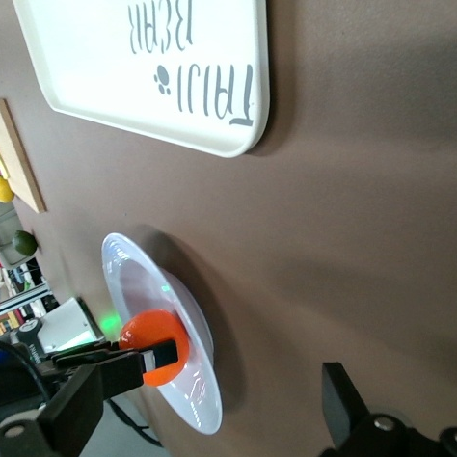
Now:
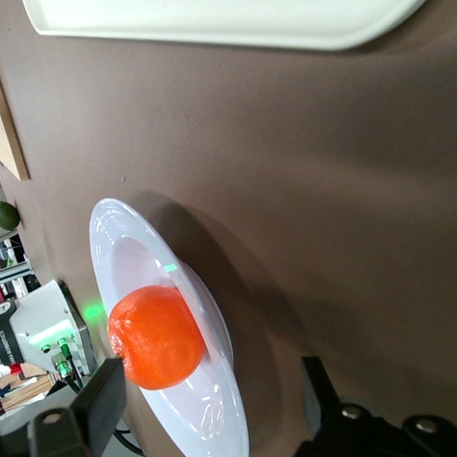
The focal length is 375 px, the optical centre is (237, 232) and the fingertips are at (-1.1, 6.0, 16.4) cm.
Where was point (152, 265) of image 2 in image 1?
[151, 279]
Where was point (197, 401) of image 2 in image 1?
[189, 377]
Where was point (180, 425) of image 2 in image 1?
[178, 396]
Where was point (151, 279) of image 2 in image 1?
[151, 290]
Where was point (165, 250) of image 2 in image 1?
[157, 271]
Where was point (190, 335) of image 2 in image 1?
[180, 334]
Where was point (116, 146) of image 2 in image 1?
[117, 191]
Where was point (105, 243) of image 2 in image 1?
[114, 265]
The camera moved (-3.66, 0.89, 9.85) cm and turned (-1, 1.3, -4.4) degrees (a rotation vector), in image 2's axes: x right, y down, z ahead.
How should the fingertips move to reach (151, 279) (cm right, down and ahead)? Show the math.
Same point in image 1: (151, 290)
Lens distortion: small
With the camera's turn undone = (151, 290) rotated by (1, -1.3, 4.4) degrees = (138, 277)
Parallax in x = 138 - 151 = -13 px
Pixels from centre = 138 - 237 = -99 px
Depth = (focal length * move right - pixels from centre * move ahead) / parallax = (375 * (-3.66) - (-99) * 9.85) / (-13) = (-1372.5 - (-975.15)) / (-13) = -397.35 / (-13) = 30.6 cm
Right of the camera = (x - centre x) * depth / focal length = (151 - 237) * 30.6 / 375 = -7.0 cm
Down from the camera = (y - centre y) * depth / focal length = (279 - 232) * 30.6 / 375 = 3.8 cm
From the fingertips = (right, down, depth) - fingertips = (-7.0, 3.8, 30.6) - (-1.1, 6.0, 16.4) = (-5.9, -2.2, 14.2) cm
Between the fingers? no
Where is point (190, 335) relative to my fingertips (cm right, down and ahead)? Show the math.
Same point in image 1: (180, 334)
Lens distortion: small
With the camera's turn undone = (180, 334) rotated by (1, -1.3, 4.4) degrees = (164, 322)
Parallax in x = 164 - 190 = -26 px
Pixels from centre = 164 - 237 = -73 px
Depth = (focal length * move right - pixels from centre * move ahead) / parallax = (375 * (-3.66) - (-73) * 9.85) / (-26) = (-1372.5 - (-719.05)) / (-26) = -653.45 / (-26) = 25.1 cm
Right of the camera = (x - centre x) * depth / focal length = (190 - 237) * 25.1 / 375 = -3.1 cm
Down from the camera = (y - centre y) * depth / focal length = (335 - 232) * 25.1 / 375 = 6.9 cm
From the fingertips = (right, down, depth) - fingertips = (-3.1, 6.9, 25.1) - (-1.1, 6.0, 16.4) = (-2.0, 0.9, 8.7) cm
Between the fingers? no
